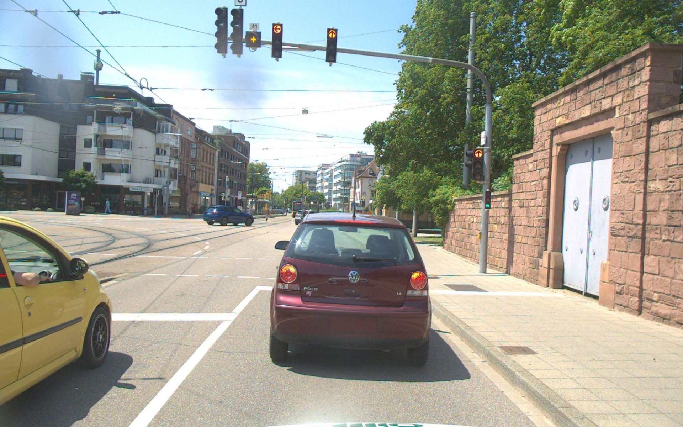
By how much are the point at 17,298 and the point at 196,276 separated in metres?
8.59

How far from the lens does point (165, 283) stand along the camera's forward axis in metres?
11.3

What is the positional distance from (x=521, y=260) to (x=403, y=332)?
31.3 ft

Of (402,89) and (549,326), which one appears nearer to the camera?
(549,326)

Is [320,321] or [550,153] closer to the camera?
[320,321]

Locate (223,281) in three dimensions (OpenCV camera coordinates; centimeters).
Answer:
(-250, 138, 1166)

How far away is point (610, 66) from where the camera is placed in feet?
31.9

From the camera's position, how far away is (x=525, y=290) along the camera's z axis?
11449 mm

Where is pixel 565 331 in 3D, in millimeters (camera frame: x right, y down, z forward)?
(2716, 1434, 7141)

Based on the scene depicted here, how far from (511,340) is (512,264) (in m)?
8.54

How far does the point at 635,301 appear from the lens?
870cm

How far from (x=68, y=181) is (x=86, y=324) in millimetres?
66052

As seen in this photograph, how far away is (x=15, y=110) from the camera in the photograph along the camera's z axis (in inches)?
2523

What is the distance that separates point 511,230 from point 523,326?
26.5ft

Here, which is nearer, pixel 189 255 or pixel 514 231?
pixel 514 231

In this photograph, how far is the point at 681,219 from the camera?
7737mm

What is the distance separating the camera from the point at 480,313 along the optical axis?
8.39m

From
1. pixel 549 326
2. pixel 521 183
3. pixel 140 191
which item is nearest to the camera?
pixel 549 326

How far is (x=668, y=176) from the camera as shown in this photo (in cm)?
804

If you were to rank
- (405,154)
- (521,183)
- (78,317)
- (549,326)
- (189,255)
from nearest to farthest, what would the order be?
(78,317)
(549,326)
(521,183)
(189,255)
(405,154)

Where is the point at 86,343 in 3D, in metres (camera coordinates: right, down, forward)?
(-2.31, 1.13, 5.11)

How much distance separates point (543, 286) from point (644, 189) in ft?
13.0

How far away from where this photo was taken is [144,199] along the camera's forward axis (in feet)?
237
